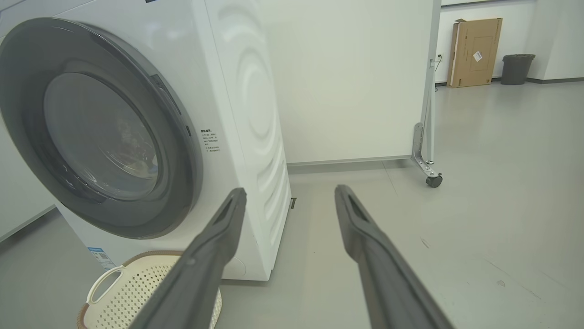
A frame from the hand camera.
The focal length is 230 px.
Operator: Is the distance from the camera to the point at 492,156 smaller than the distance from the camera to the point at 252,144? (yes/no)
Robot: no
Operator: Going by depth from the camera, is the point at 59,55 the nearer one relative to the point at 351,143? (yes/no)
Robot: yes
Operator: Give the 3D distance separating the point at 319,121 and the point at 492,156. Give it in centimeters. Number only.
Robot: 87
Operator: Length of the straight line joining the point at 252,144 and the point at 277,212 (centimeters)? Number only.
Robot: 28
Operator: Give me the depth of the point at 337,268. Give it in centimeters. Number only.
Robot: 65
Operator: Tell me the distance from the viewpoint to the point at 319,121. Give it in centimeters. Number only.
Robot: 104
